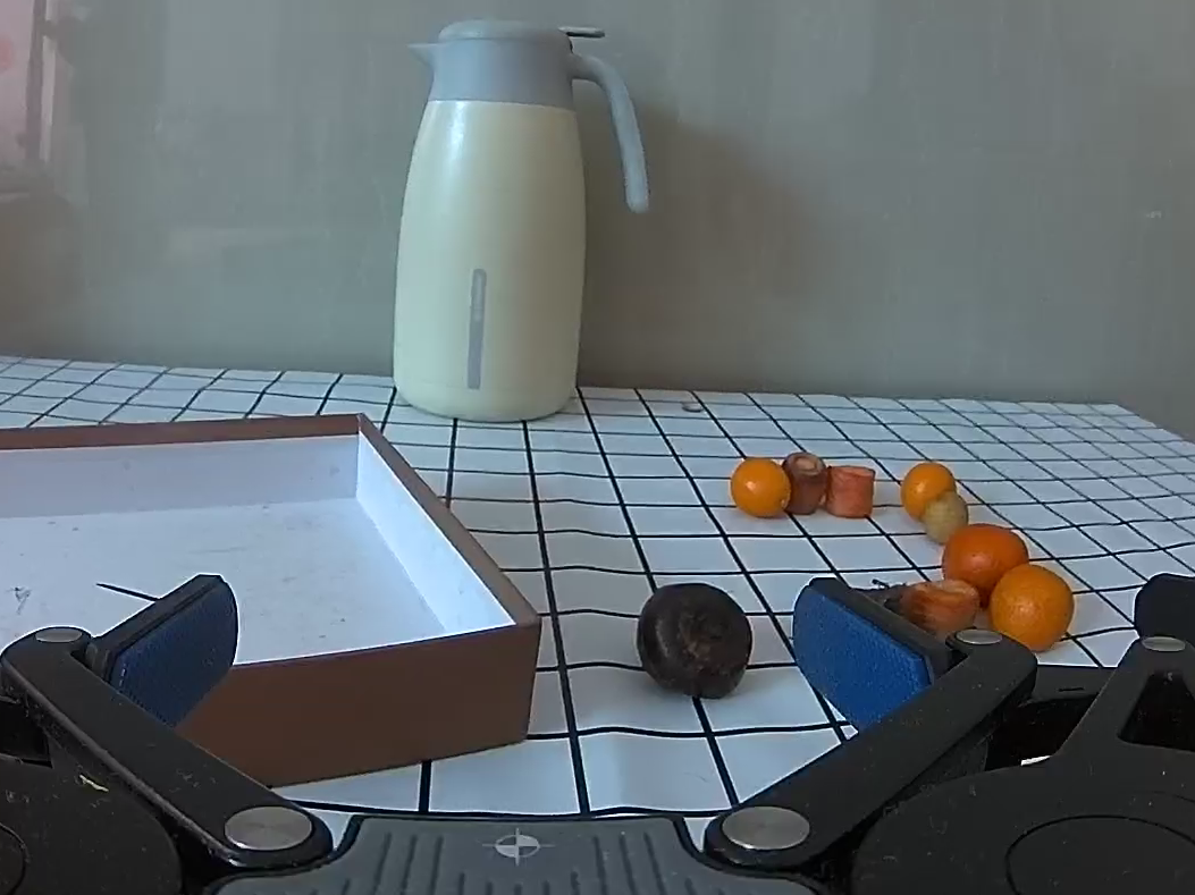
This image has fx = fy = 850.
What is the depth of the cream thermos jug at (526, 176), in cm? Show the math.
True span ~ 27.2 cm
Edge pixels: (510, 421), (536, 25)
Span in pixels = sqrt((536 - 510)**2 + (421 - 25)**2) = 397 px
Distance from the camera = focal length * true span / span in pixels = 850 * 27.2 / 397 = 58.2 cm
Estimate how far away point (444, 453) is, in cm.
52.4
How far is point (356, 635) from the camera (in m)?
0.316
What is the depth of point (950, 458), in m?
0.565
